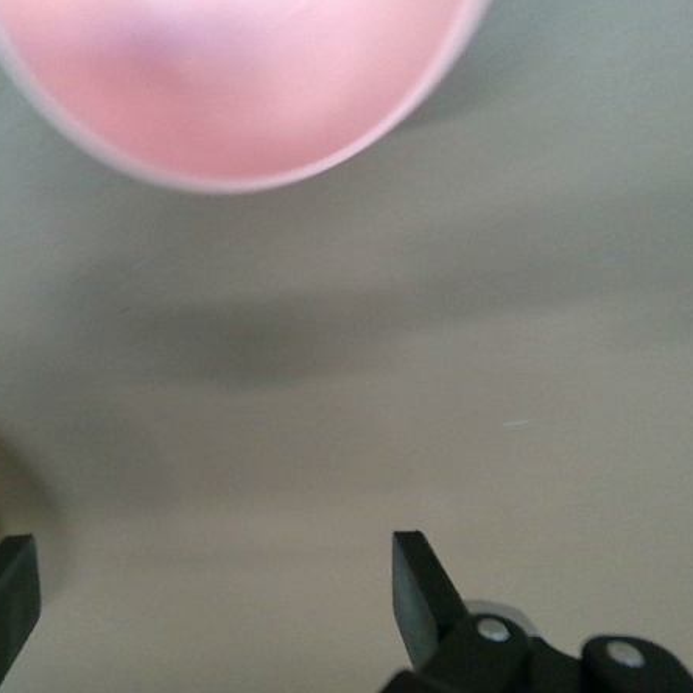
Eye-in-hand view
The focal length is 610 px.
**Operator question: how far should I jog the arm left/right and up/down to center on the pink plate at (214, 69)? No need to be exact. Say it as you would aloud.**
left: zero centimetres / up: fourteen centimetres

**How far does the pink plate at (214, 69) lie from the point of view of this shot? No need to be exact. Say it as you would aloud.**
twenty centimetres

